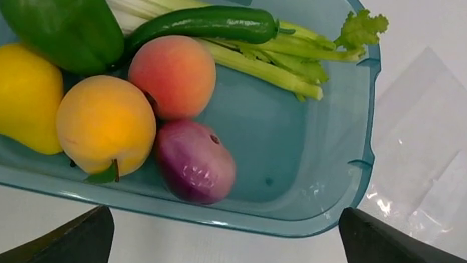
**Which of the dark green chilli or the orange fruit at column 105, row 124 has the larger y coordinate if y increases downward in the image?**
The orange fruit.

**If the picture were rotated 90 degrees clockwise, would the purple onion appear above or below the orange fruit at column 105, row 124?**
Below.

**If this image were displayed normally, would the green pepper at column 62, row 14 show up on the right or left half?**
Left.

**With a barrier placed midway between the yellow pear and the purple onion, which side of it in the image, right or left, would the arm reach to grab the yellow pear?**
Left.

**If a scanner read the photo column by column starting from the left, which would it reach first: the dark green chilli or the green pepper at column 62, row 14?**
The green pepper.

